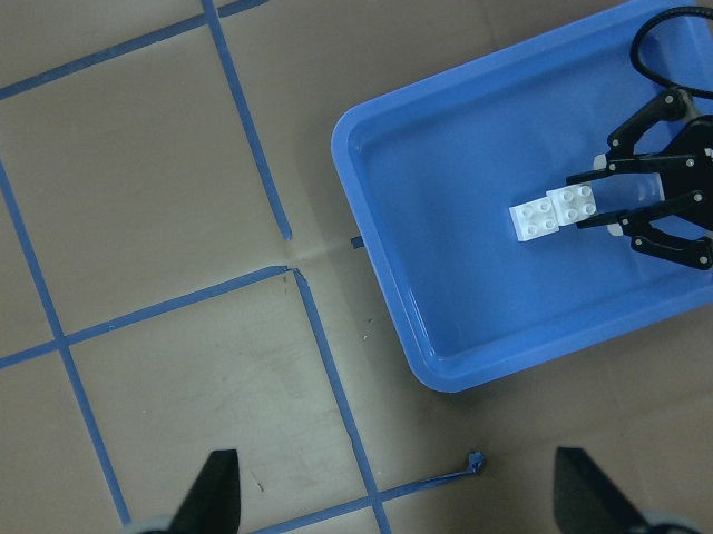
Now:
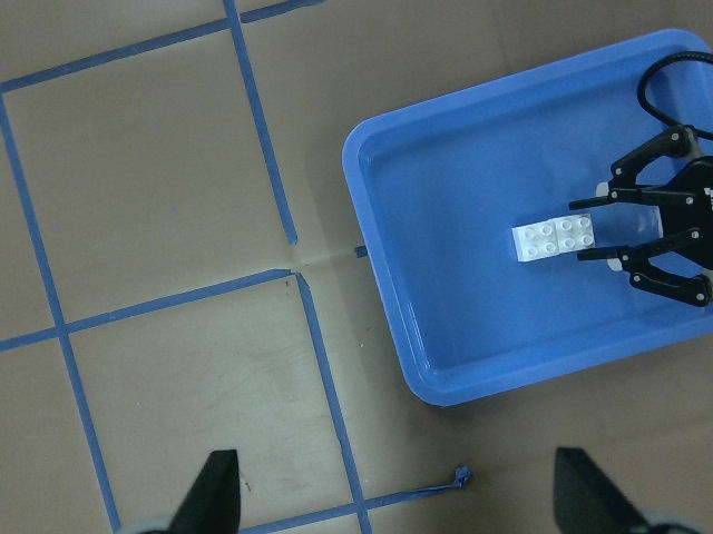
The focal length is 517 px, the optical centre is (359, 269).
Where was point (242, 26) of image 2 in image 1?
[220, 20]
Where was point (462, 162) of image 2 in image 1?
[454, 144]
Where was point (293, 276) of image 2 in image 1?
[290, 272]
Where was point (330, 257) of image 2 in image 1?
[326, 250]
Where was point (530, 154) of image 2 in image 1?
[523, 130]
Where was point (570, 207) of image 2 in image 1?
[568, 182]
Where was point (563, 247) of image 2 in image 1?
[565, 219]
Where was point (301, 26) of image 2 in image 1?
[280, 16]
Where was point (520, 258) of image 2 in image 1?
[520, 238]
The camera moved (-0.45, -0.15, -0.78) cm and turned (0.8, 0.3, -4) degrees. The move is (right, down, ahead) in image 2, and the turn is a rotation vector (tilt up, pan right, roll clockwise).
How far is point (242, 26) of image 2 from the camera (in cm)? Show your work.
In image 1: (220, 20)
Lens distortion: small
Without the rotation = (220, 20) rotated by (-0.8, -0.3, 4) degrees = (235, 19)
Shift in x = 235 − 242 = -7 px, too small to triangulate
Estimated depth ≈ 48.7 cm
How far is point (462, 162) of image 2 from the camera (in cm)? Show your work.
In image 1: (454, 144)
Lens distortion: small
Without the rotation = (454, 144) rotated by (-0.8, -0.3, 4) degrees = (459, 159)
Shift in x = 459 − 462 = -3 px, too small to triangulate
Estimated depth ≈ 48.4 cm
